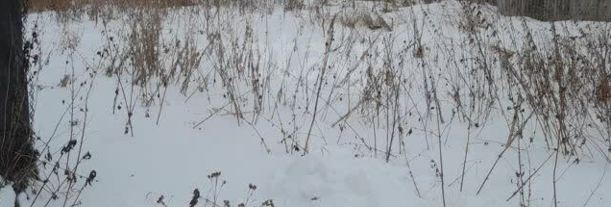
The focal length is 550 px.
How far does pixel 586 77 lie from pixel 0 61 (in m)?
3.68

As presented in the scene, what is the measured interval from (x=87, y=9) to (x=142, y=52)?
4836 millimetres

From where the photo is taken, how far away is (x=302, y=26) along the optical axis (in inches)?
299

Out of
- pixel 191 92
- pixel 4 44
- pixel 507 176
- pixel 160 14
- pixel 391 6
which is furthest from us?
pixel 391 6

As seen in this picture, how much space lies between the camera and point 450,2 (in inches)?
402

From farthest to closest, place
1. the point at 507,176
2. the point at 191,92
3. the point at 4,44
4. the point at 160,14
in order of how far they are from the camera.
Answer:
the point at 160,14 > the point at 191,92 > the point at 507,176 > the point at 4,44

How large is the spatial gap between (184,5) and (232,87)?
20.1 ft

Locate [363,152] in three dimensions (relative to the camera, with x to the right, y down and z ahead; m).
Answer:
(0.33, 0.27, 3.08)

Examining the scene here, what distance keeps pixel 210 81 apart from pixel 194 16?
3681 millimetres

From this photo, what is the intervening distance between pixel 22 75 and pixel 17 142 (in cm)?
30

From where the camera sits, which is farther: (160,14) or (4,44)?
(160,14)

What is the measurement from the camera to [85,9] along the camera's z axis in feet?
29.8

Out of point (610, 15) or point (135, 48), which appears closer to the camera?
point (135, 48)

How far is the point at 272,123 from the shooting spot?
3318 millimetres

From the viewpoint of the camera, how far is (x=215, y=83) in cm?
472

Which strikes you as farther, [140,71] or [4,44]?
[140,71]

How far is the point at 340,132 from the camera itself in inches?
137

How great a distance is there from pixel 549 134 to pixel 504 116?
424 millimetres

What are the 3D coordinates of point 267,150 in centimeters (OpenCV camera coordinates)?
(-21, 26, 304)

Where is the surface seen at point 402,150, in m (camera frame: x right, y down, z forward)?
(0.56, 0.27, 3.16)

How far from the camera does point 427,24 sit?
8.05 metres

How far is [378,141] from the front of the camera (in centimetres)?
333

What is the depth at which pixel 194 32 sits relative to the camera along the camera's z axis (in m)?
6.51
